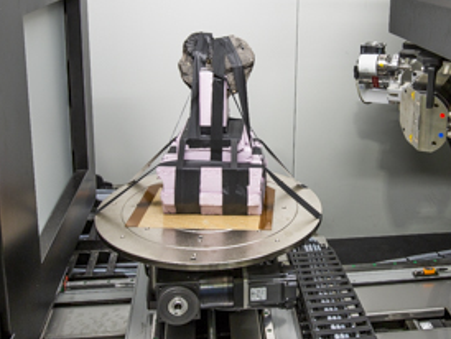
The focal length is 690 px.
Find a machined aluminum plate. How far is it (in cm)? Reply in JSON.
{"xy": [206, 239], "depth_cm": 187.6}
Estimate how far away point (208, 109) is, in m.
2.002
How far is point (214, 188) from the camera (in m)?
2.002
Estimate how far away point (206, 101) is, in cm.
200.6
